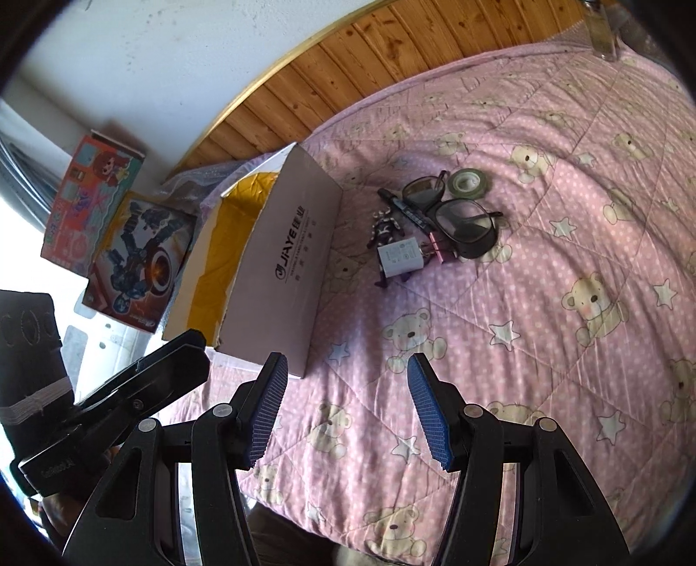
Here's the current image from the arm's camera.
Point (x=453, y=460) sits 2.4in from the camera.
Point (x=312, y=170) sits 14.3in from the camera.
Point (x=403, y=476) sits 7.5in from the camera.
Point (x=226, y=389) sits 15.4in from the camera.
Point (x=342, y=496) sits 8.0in from the camera.
